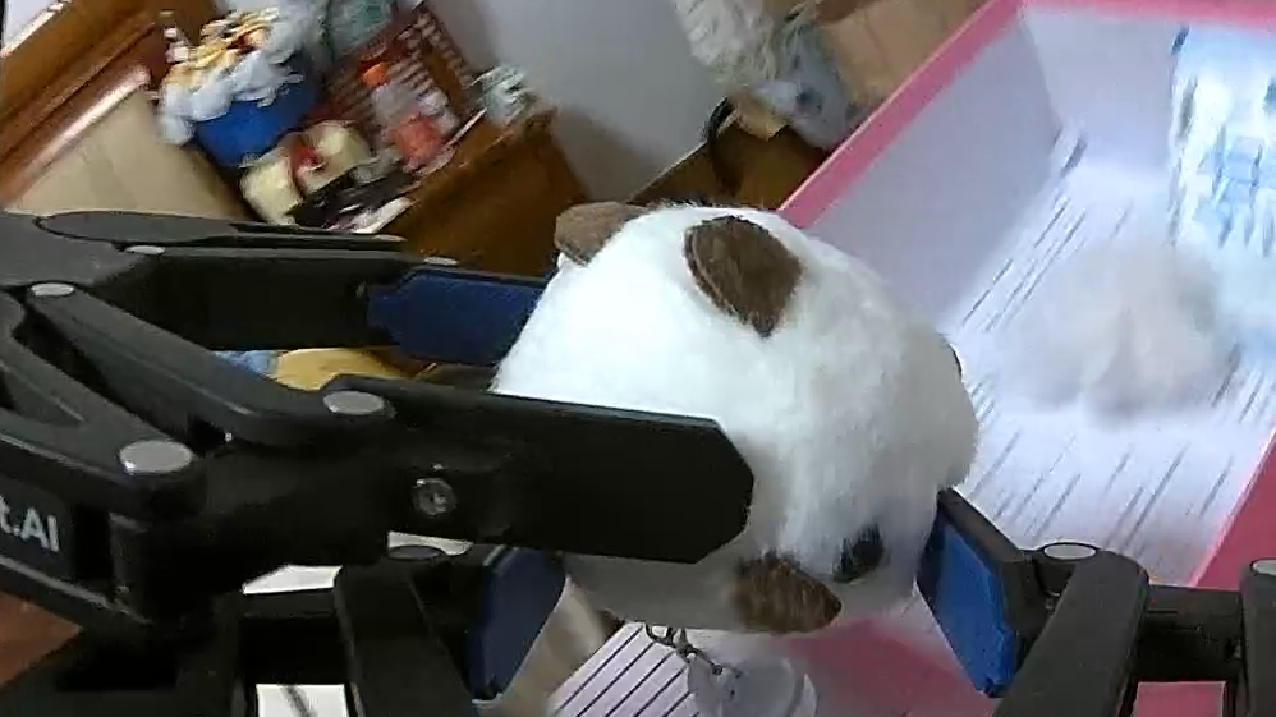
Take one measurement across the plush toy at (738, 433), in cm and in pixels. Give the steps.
Physical span ≈ 6.3 cm
Opposite edges: (517, 341), (933, 514)
Span in the image = sqrt((933 - 517)^2 + (514 - 341)^2) = 451 px
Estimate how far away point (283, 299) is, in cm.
16.3
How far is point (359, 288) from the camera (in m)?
0.171
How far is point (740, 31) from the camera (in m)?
1.163
